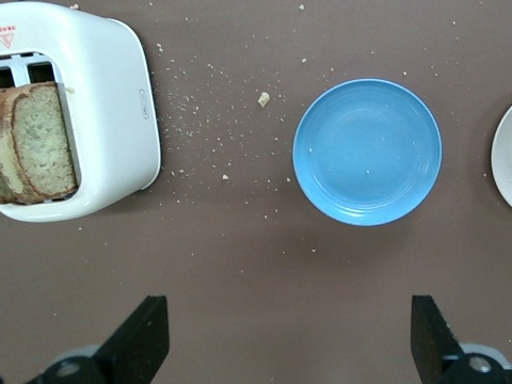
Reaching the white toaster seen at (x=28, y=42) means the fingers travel 271 mm left, 145 mm up and 246 mm forward.
